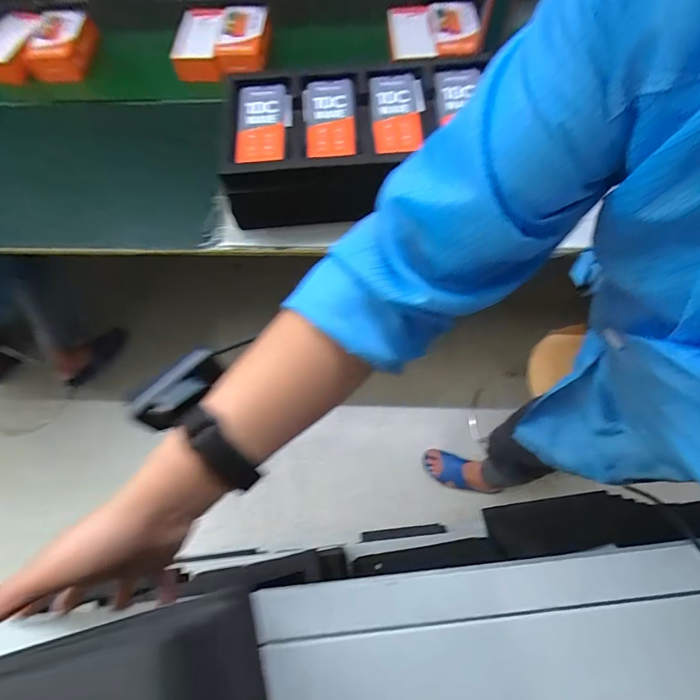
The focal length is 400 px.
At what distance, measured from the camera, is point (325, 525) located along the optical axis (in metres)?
1.210

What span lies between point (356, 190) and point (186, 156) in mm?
618

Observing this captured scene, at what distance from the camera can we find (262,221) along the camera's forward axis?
2.589ft

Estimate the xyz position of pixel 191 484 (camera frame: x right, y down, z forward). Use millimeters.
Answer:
(-103, 87, 257)

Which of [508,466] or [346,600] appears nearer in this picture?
[346,600]

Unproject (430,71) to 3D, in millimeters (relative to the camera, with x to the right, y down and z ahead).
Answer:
(136, -472, 672)

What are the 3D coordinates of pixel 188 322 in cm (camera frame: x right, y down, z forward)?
(-73.5, -12.4, 181.3)

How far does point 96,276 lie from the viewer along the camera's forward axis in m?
1.406

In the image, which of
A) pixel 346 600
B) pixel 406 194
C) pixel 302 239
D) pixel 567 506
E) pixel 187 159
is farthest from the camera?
pixel 187 159

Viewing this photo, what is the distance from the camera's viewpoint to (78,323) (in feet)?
4.962

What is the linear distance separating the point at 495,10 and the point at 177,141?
759mm

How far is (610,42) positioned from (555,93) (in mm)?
26

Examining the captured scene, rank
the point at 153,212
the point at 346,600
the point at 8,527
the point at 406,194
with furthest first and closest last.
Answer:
the point at 8,527, the point at 153,212, the point at 346,600, the point at 406,194

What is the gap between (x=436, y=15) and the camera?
32.49 inches

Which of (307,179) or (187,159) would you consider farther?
(187,159)

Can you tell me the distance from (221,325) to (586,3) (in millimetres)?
1875

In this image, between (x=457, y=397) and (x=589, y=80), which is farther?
(x=457, y=397)

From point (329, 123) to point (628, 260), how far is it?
0.568 metres

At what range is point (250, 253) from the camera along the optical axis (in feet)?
2.639

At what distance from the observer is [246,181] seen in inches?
26.40

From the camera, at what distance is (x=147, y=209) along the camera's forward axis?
1.250 metres

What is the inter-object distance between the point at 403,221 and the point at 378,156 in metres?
0.432

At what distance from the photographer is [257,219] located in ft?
2.537
